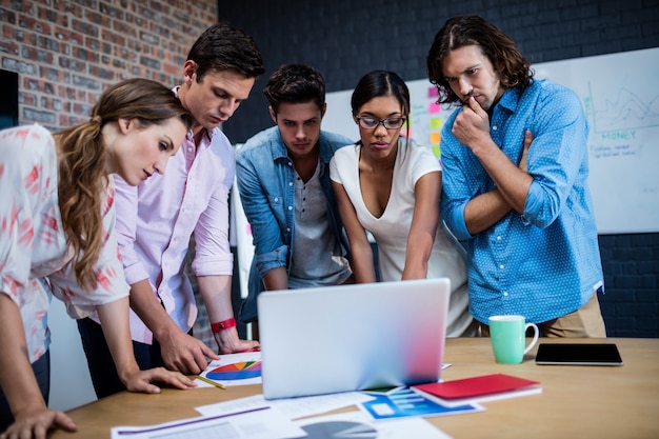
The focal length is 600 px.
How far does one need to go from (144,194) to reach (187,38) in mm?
3200

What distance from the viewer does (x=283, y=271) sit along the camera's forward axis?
223 centimetres

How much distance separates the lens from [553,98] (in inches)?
70.6

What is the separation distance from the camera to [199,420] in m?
1.05

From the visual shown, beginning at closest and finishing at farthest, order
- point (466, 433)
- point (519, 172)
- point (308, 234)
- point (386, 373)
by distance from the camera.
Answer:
point (466, 433) < point (386, 373) < point (519, 172) < point (308, 234)

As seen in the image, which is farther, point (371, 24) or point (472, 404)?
point (371, 24)

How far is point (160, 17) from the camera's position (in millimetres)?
4348

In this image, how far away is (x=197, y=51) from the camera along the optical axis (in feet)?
5.77

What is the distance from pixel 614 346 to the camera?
4.64 feet

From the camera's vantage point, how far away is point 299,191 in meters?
2.27

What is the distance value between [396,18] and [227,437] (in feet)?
12.8

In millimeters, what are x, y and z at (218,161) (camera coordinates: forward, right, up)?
(1951, -359, 187)

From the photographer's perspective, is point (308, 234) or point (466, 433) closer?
point (466, 433)

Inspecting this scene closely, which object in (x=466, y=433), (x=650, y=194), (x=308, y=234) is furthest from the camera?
(x=650, y=194)

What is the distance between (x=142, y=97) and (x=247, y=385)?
2.24 ft

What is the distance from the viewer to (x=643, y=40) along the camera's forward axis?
373cm

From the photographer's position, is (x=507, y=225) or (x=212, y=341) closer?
(x=507, y=225)

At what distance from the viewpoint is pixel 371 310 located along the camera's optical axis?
1.09 m

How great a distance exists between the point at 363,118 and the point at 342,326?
3.28 ft

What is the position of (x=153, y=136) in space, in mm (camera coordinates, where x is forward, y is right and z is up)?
(1376, -402, 190)

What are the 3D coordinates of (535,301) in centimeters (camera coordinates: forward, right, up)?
(175, 60, -24)

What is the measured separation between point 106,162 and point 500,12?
3.42 metres

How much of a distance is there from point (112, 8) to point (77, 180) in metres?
3.07
